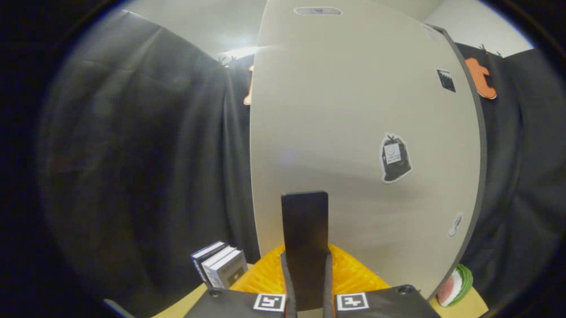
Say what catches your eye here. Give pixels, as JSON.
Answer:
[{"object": "dark flat handle", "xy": [305, 222]}, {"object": "white shoe cabinet door", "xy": [352, 130]}, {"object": "watermelon-slice toy", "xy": [456, 284]}]

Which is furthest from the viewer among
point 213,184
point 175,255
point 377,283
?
point 213,184

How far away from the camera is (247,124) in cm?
93.7

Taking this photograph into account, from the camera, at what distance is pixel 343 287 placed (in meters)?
0.07

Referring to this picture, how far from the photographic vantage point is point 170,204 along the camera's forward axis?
2.356 feet

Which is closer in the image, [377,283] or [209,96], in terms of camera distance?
[377,283]

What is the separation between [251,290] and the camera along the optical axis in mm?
73

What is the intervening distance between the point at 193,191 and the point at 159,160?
24.7cm

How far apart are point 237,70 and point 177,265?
1.26 metres

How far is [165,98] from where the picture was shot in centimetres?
69.4

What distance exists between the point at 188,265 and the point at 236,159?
0.70m

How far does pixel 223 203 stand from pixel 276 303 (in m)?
0.97

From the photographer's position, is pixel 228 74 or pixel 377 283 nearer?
pixel 377 283

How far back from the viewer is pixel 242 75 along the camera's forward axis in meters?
0.98

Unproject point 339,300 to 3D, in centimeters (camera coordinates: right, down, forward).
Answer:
(2.2, 7.3, 5.6)

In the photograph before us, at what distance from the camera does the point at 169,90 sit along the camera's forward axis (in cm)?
70.4

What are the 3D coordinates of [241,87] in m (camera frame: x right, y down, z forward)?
(-0.247, -0.469, 0.969)

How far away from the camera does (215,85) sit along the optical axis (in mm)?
953
